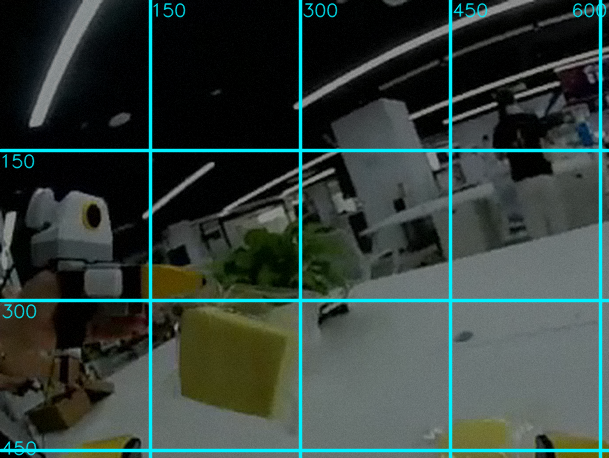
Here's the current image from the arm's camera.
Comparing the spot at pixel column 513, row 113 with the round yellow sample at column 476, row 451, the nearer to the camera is the round yellow sample at column 476, row 451.
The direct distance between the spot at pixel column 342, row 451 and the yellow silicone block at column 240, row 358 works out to 0.27 meters.
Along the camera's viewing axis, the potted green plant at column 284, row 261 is 0.88 meters out.
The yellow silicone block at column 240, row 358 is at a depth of 0.25 meters.
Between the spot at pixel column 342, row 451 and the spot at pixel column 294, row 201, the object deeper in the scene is the spot at pixel column 294, row 201.
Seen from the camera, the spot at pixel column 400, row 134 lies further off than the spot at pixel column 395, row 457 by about 5.43 meters.
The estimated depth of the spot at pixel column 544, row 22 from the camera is 3.94 meters.
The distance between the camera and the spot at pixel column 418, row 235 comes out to 4.69 meters.
